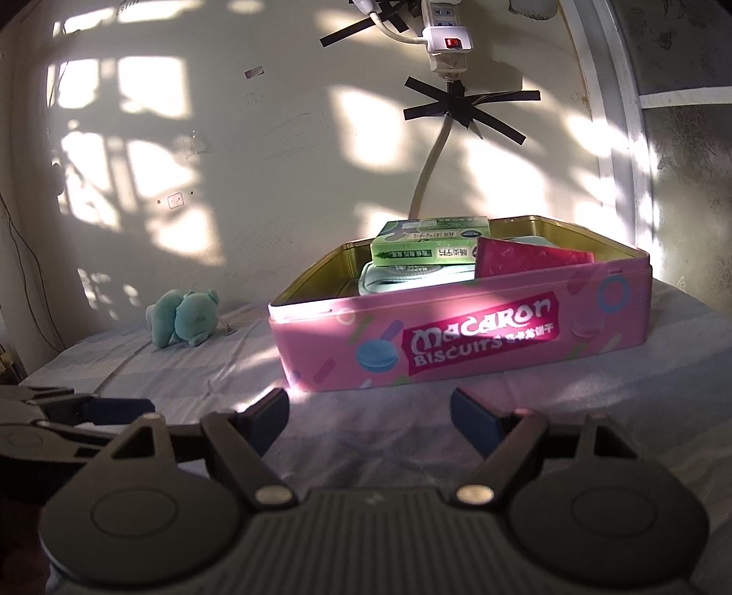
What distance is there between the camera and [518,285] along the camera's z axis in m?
0.211

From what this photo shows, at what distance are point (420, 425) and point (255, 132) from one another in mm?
515

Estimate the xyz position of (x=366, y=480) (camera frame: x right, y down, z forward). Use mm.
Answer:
(-4, 91, 173)

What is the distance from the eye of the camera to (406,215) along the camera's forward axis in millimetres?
534

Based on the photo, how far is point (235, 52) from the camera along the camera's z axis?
0.420 metres

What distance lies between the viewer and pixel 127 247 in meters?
0.557

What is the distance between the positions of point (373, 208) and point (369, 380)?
35.6 centimetres

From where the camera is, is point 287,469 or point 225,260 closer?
point 287,469

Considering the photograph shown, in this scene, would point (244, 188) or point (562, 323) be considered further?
point (244, 188)

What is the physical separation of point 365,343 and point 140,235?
1.905 ft

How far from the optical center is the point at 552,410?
0.187 meters

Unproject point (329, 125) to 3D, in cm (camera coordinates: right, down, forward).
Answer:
(-7.1, -30.1, 47.9)

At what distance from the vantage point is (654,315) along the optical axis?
245 millimetres

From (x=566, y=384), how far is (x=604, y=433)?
0.150 metres

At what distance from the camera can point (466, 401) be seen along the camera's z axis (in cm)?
12.7

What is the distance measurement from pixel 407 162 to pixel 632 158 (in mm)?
406

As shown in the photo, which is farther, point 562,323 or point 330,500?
point 562,323

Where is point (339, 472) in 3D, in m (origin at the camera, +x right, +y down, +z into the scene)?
(-0.020, 0.090, 0.181)

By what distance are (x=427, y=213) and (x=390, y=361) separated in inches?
14.08

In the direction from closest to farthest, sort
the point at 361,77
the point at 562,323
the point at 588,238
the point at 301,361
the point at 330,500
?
the point at 330,500, the point at 562,323, the point at 301,361, the point at 588,238, the point at 361,77

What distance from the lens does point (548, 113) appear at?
453 millimetres

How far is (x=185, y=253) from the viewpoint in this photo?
0.563 metres

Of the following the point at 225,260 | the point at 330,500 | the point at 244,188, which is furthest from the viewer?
the point at 225,260
